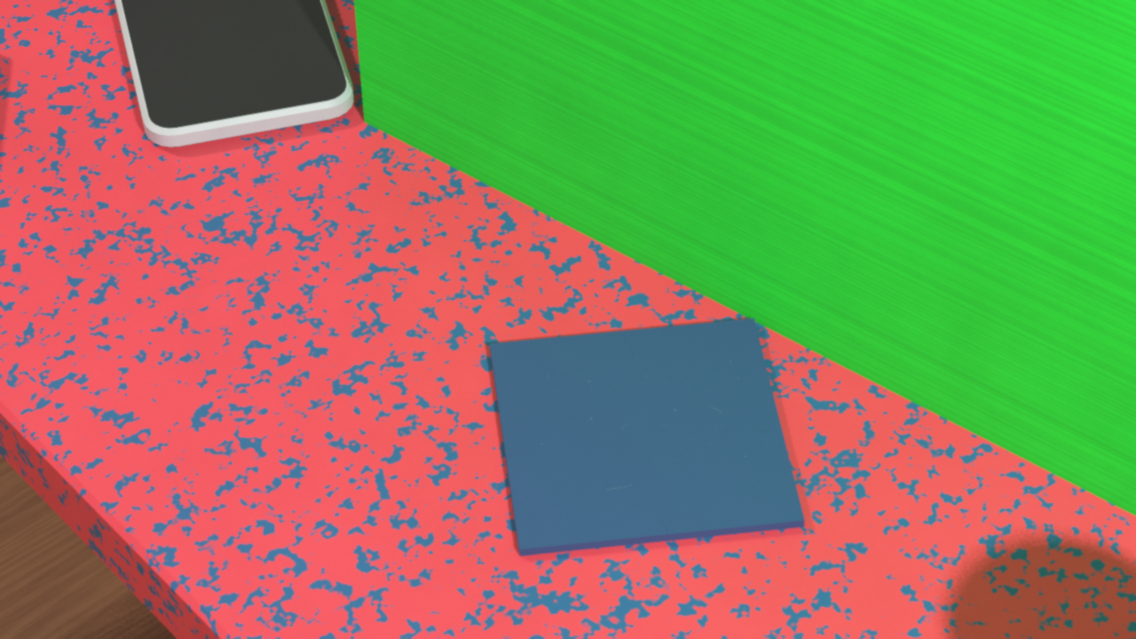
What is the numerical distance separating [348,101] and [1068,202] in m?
0.280

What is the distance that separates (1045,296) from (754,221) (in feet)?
0.325

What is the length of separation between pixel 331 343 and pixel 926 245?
0.621 feet

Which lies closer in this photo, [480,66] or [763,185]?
[763,185]

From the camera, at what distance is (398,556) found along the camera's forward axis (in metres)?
0.726

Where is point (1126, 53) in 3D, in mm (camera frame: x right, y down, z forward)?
(140, -67, 635)

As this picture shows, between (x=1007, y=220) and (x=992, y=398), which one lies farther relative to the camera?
(x=992, y=398)

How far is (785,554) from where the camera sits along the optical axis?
2.381 ft

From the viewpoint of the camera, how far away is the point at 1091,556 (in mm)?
724

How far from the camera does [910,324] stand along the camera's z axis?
74.7 centimetres

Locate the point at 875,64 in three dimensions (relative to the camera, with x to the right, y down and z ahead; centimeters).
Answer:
(8.4, -7.0, 69.2)

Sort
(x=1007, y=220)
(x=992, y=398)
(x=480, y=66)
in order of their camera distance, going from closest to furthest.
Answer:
1. (x=1007, y=220)
2. (x=992, y=398)
3. (x=480, y=66)

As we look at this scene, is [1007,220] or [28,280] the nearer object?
[1007,220]

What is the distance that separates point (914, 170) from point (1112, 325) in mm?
69

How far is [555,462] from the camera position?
747mm

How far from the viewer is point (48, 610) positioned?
4.909 ft

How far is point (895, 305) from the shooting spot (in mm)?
746

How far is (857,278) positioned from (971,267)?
4.4 centimetres

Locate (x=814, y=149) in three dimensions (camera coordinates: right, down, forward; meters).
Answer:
(0.071, -0.049, 0.728)

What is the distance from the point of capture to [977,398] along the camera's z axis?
29.44 inches

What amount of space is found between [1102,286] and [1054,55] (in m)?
0.073

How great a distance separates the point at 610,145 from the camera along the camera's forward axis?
30.92 inches

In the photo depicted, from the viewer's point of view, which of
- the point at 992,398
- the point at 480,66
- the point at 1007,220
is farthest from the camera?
the point at 480,66
